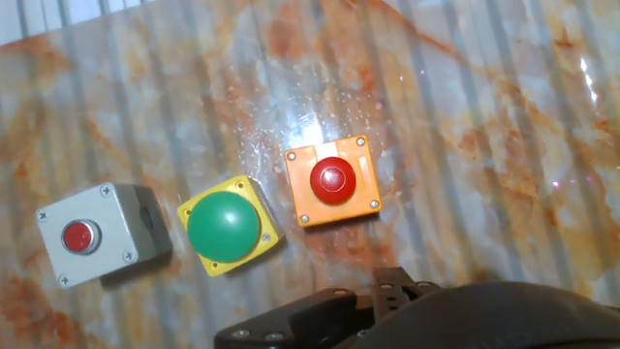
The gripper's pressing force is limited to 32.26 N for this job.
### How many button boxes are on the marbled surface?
There are three button boxes.

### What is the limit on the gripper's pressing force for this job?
32.26 N

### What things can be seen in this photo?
Grey, yellow and orange boxes with push buttons, a marbled surface, and a black gripper

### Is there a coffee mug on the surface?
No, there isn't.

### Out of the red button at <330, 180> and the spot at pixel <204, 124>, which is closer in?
the red button at <330, 180>

